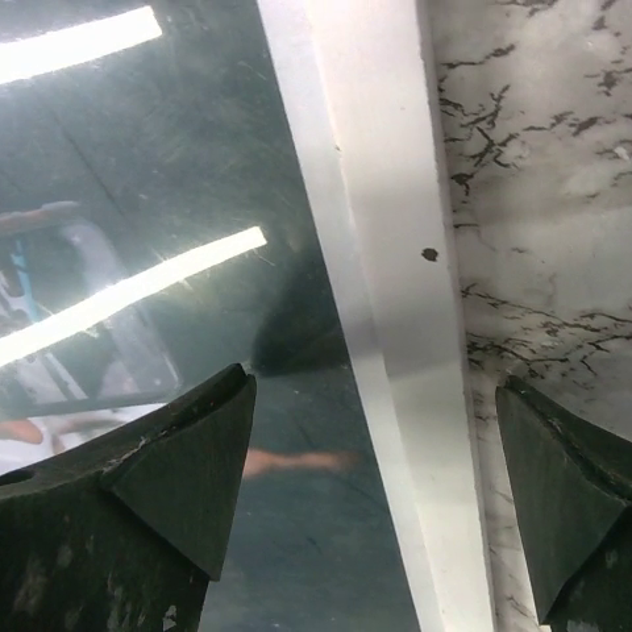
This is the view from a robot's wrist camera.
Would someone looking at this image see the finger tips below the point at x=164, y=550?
no

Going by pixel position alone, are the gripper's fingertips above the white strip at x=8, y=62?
no

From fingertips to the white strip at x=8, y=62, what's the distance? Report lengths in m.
0.130

